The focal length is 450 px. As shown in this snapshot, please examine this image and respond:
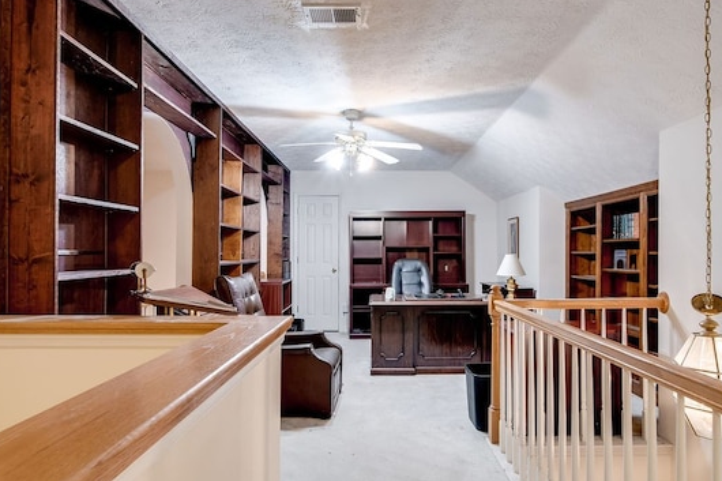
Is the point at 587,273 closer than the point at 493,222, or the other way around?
the point at 587,273

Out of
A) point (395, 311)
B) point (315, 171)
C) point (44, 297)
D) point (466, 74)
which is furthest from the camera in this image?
point (315, 171)

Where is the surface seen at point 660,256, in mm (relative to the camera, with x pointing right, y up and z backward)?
(2226, -122, -3282)

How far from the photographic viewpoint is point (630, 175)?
152 inches

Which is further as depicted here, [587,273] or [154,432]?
[587,273]

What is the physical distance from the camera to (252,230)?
484 cm

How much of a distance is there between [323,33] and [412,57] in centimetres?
62

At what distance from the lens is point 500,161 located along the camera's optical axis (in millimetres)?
5324

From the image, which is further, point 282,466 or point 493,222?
point 493,222

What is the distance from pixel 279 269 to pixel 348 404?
264 cm

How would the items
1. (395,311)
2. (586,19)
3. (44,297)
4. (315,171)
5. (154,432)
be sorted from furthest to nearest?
(315,171) → (395,311) → (586,19) → (44,297) → (154,432)

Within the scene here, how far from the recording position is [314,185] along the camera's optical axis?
22.7ft

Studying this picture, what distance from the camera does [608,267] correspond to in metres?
4.57

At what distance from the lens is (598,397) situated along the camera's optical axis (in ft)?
9.71

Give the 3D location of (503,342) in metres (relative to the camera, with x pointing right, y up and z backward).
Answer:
(0.84, -0.60, -2.62)

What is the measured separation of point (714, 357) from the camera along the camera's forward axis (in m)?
1.95

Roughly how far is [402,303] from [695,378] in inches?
135

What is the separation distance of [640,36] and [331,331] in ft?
17.8

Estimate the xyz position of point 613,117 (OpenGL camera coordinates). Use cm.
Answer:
(186, 90, -326)

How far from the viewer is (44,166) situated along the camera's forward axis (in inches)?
71.1

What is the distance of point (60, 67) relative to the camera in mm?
1992

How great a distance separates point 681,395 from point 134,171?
8.02 ft

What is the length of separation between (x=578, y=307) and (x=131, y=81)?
291cm
